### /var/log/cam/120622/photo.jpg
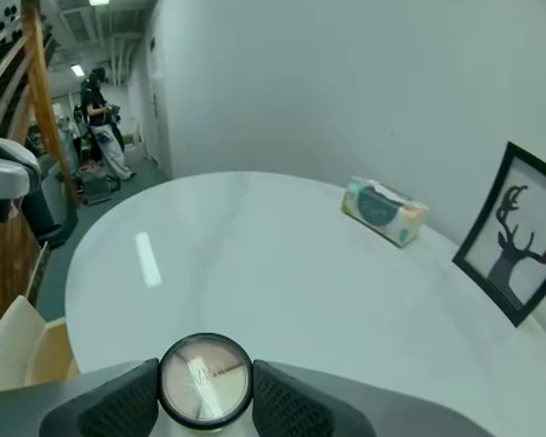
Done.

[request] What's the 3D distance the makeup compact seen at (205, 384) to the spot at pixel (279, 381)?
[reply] Around 3.4 centimeters, point to point.
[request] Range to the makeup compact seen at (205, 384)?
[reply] 6.9 centimeters.
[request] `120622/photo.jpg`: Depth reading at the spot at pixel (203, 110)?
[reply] It's about 131.4 centimeters away.
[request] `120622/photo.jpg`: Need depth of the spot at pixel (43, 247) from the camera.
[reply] Looks like 89.8 centimeters.
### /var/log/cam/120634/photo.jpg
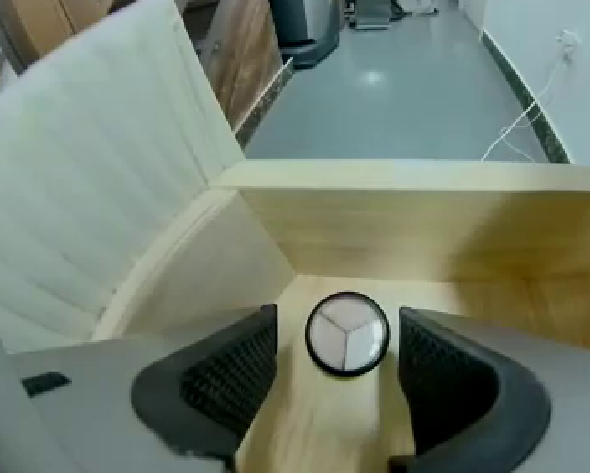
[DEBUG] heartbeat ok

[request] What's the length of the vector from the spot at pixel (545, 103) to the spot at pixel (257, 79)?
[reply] About 132.2 centimeters.
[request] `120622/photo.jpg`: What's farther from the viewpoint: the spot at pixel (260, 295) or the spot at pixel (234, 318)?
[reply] the spot at pixel (260, 295)
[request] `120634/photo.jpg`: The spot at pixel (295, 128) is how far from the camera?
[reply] Roughly 105.8 centimeters from the viewpoint.
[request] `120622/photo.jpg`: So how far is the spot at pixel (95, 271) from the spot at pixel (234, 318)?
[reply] The distance is about 16.5 centimeters.
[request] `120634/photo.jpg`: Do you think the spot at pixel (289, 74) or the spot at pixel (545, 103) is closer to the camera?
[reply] That's the spot at pixel (545, 103).
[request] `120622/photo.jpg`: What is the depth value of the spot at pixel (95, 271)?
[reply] About 16.5 centimeters from the camera.
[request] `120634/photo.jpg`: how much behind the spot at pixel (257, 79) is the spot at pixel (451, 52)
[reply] The spot at pixel (451, 52) is 20.9 centimeters farther back.
